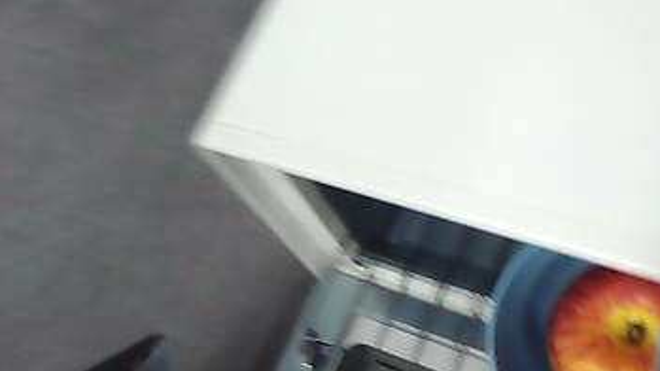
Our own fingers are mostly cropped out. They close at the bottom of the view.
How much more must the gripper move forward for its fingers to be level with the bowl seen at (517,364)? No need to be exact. 214mm.
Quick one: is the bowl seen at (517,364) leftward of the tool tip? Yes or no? No.
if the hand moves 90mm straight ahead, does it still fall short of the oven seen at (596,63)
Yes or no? Yes.
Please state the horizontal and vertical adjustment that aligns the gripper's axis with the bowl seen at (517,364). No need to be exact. 44mm to the right, then 139mm down.
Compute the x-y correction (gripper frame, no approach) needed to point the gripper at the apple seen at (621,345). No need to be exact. 84mm to the right, then 117mm down.
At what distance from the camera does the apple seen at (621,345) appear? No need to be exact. 358mm.
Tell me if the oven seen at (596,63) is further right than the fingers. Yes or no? Yes.
